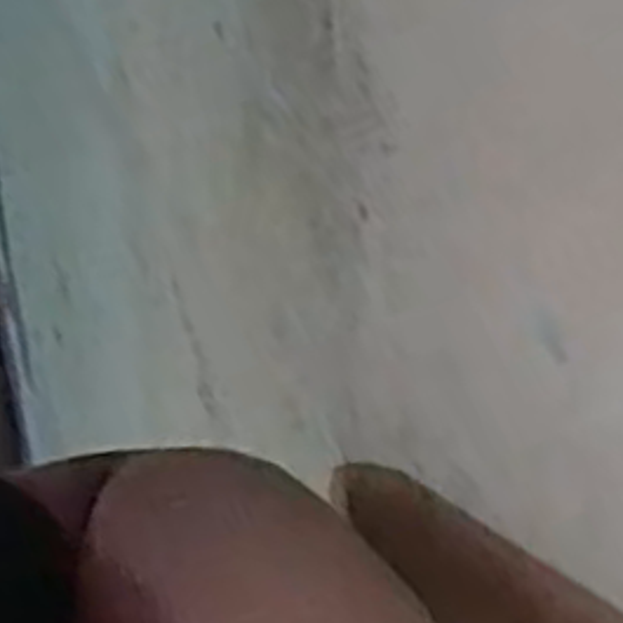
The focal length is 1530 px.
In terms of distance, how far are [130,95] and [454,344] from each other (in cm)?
28.7

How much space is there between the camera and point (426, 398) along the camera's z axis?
0.367 metres

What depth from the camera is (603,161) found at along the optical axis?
0.269 metres

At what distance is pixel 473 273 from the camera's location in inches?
12.86

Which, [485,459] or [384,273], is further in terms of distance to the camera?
[384,273]

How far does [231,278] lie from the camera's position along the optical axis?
1.710ft

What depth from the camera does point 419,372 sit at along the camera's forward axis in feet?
1.198

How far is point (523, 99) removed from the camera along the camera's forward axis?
0.939 feet

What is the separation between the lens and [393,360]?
0.380 m

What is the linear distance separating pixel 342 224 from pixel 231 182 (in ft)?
0.375

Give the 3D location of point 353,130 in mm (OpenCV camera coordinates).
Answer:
(10, -45, 389)

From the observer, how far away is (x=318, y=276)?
417mm

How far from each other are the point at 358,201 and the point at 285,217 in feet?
0.216

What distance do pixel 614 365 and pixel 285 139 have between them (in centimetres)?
18.6

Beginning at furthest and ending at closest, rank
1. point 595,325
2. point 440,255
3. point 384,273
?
point 384,273 → point 440,255 → point 595,325

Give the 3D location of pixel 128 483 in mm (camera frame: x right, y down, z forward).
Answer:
(-47, 44, 386)

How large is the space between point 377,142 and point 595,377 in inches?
4.11

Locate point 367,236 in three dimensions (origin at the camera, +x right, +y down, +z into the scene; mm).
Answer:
(14, -18, 383)

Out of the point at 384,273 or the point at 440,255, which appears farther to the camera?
the point at 384,273

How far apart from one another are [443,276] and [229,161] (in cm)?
17.7

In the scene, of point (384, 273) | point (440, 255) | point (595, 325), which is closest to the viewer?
point (595, 325)

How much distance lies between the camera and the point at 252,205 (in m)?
0.489
